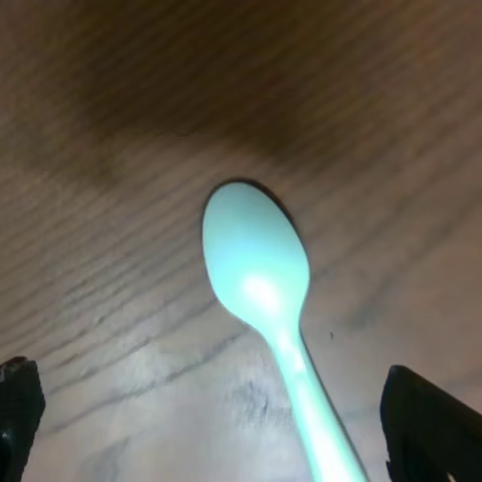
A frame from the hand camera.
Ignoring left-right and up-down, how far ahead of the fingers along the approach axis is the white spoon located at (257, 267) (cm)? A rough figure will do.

approx. 5 cm

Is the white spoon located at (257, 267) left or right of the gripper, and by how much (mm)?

right 17 mm

